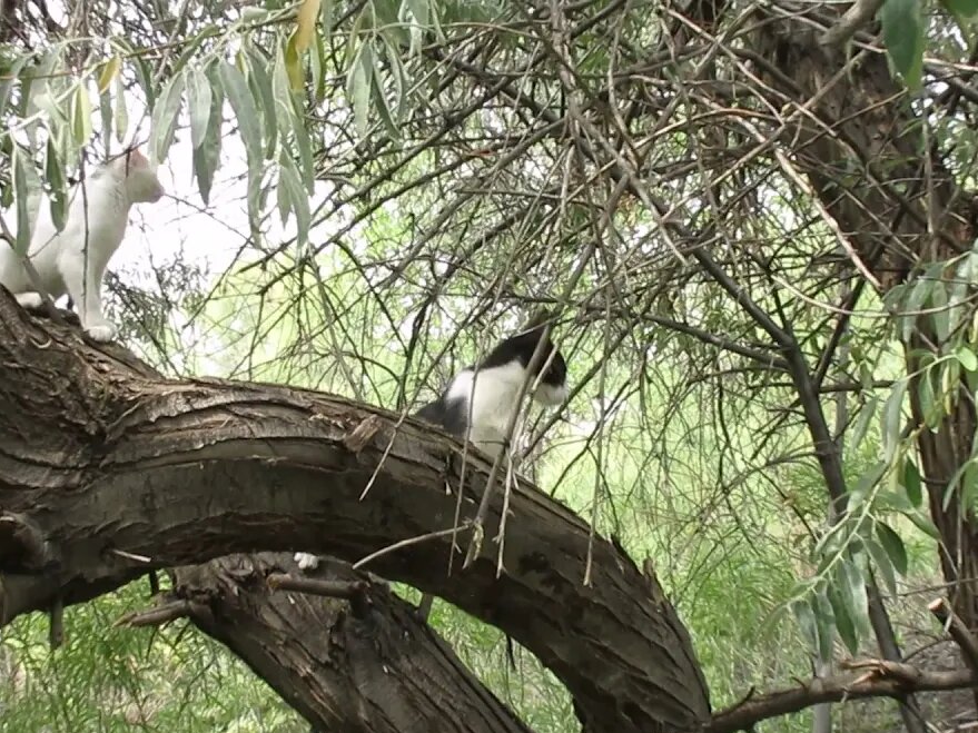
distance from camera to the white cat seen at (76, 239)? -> About 7ft from the camera.
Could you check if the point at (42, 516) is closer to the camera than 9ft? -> Yes
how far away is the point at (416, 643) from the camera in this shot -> 8ft.
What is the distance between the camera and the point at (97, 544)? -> It's about 6ft away.
